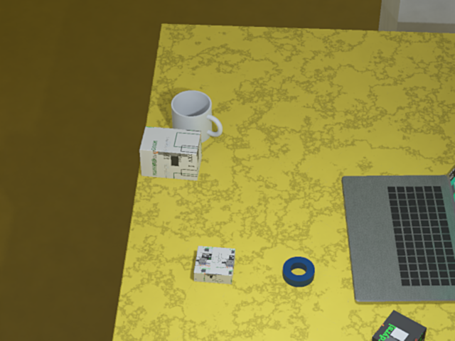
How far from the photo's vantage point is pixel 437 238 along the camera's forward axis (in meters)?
2.30

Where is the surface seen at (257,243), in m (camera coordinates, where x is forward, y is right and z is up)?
(2.312, 0.060, -0.146)

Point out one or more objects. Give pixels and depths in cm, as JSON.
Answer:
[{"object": "mug", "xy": [194, 114], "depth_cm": 256.1}, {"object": "box", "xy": [215, 265], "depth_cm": 223.7}]

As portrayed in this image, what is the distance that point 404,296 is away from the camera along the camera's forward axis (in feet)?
7.22

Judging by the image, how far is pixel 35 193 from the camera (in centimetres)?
364.4

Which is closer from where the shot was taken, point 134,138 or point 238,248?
point 238,248

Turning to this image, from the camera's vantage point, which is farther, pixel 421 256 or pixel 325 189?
pixel 325 189

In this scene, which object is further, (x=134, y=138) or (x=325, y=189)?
(x=134, y=138)

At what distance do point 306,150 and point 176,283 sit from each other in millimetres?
454

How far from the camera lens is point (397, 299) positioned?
219.6cm

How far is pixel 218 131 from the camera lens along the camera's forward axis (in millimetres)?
2480

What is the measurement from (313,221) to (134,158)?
1.49 meters

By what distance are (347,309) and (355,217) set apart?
22.6 centimetres

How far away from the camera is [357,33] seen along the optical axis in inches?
109.45

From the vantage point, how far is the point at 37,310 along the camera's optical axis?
10.889ft

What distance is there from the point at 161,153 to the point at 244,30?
0.53 meters

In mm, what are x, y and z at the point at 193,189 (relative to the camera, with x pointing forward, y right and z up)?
(2418, -71, -39)

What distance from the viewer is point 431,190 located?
7.860 ft
